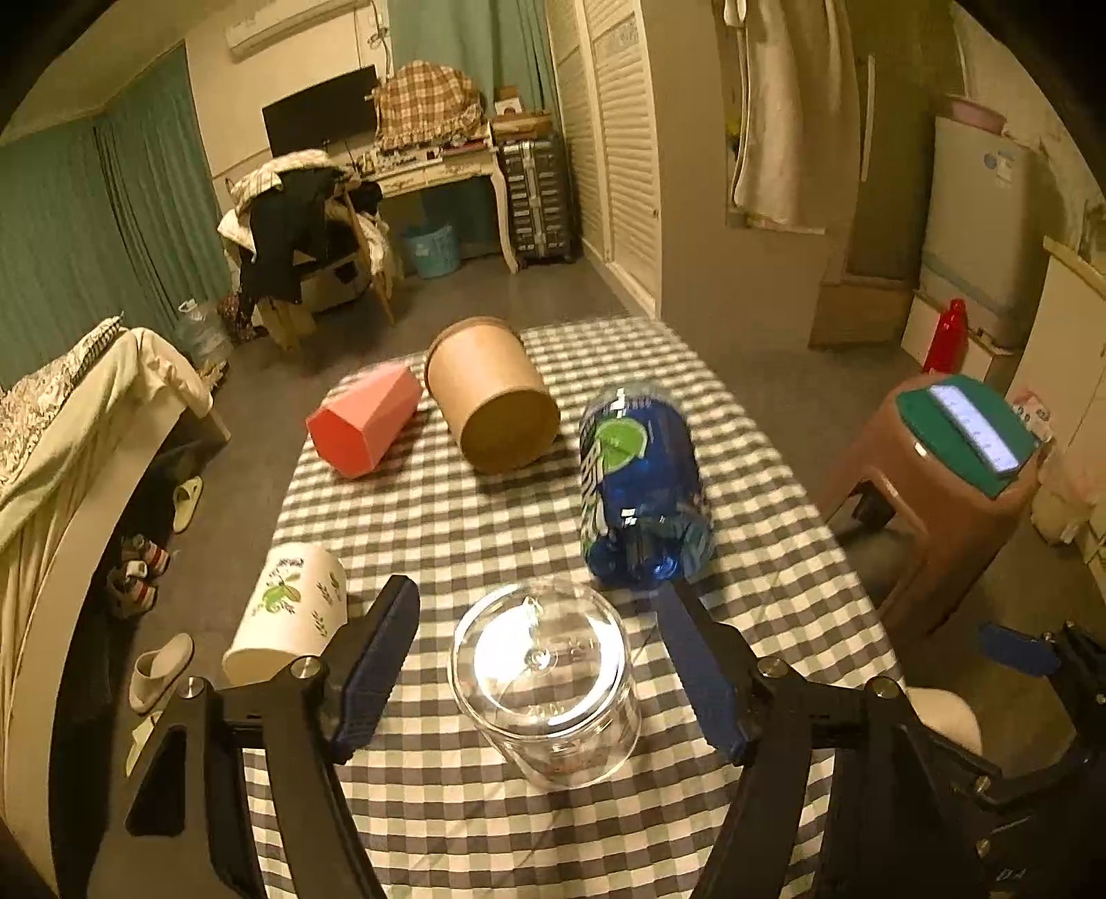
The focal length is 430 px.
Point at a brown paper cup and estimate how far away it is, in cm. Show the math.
Pixel: (501, 413)
Edges: (446, 419), (535, 369)
Size in the image = sqrt((535 - 446)^2 + (419 - 369)^2) = 102 px
Real size: about 7.0 cm
Depth = focal length * real size / size in the image = 430 * 7.0 / 102 = 29.5 cm
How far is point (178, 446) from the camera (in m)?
1.316
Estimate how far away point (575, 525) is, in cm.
26.8
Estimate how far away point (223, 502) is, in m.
1.115
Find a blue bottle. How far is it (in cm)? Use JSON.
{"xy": [647, 519], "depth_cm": 18.8}
